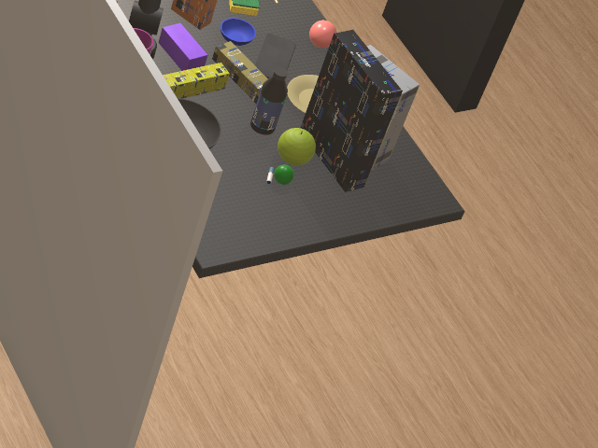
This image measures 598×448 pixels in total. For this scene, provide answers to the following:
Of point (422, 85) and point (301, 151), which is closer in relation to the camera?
point (301, 151)

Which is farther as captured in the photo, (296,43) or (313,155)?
(296,43)

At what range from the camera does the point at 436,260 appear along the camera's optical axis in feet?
16.500

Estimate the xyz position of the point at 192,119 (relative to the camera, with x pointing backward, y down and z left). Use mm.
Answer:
(-3745, -227, 231)

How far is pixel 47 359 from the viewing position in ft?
13.618

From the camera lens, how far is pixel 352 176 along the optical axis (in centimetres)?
370.0

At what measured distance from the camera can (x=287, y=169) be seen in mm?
3670

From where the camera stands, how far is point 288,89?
3889 mm

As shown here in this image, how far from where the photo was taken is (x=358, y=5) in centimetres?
578.1

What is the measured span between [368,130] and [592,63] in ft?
8.115

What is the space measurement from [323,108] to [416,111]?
1.780m

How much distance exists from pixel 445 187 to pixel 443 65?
1753 millimetres

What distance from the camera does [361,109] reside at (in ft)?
11.841

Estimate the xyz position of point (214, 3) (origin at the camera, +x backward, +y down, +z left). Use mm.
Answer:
(-3958, -505, 193)

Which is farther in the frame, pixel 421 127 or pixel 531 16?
pixel 531 16

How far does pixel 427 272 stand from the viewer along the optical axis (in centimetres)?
498.7

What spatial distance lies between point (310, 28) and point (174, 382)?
1029 millimetres
